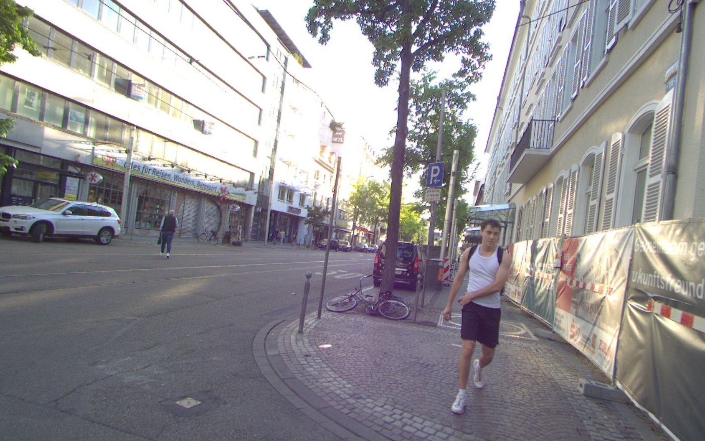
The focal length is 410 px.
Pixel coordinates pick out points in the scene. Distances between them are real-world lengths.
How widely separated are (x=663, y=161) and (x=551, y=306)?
12.7ft

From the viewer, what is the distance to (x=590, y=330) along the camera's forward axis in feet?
19.5

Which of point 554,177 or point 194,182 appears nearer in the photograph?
point 554,177

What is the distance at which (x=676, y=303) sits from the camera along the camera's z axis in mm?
3601

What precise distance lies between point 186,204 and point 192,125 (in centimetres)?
586

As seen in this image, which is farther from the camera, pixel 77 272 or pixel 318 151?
pixel 318 151

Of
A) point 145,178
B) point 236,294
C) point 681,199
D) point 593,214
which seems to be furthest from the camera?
point 145,178

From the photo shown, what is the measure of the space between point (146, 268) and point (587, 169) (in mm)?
11763

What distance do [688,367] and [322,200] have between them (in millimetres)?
59334

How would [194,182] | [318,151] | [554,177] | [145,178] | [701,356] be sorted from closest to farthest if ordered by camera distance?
[701,356] < [554,177] < [145,178] < [194,182] < [318,151]

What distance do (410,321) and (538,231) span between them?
8.60 metres

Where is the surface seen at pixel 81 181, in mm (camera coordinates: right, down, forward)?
(-15218, -2074, 23357)

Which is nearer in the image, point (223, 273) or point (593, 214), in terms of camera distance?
point (593, 214)

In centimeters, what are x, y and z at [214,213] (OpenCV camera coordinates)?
(-1213, -58, 3634)

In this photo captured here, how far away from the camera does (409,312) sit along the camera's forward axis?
335 inches

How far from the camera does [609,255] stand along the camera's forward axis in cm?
557

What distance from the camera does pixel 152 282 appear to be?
9362 millimetres

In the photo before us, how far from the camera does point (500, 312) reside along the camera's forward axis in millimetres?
4146

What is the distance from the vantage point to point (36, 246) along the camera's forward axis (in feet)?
47.6

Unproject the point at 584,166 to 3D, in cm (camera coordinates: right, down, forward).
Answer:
(544, -122, 971)

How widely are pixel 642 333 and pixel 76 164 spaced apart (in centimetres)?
2659

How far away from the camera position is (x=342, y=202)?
72.1 meters

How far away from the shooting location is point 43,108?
20.7 metres
